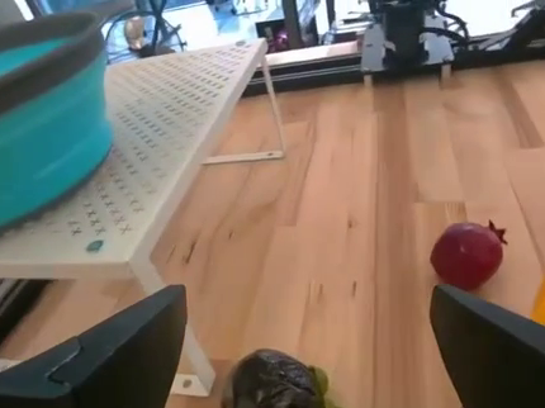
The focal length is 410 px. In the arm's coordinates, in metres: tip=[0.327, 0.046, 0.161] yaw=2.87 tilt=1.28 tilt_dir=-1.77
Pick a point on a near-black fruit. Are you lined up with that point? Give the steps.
Near-black fruit: pixel (275, 402)
Going straight down, the gripper lands: below the image
Offset right in the image ≈ -0.039 m
Offset up in the image ≈ 0.042 m
Image right, in the arm's axes = (cos(yaw), sin(yaw)) = (cos(2.87), sin(2.87)) = (-0.963, 0.268)
Image up, in the arm's axes = (-sin(yaw), cos(yaw)) = (-0.268, -0.963)
Move = offset right · image right + offset up · image up = -0.039 · (-0.963, 0.268) + 0.042 · (-0.268, -0.963) = (0.026, -0.051) m
New position = tip + move = (0.327, 0.046) + (0.026, -0.051) = (0.353, -0.005) m
Distance to move = √(0.026² + (-0.051)²) = 0.057 m
Lined up (within 0.02 m)? 0.057 ≥ 0.02, so no
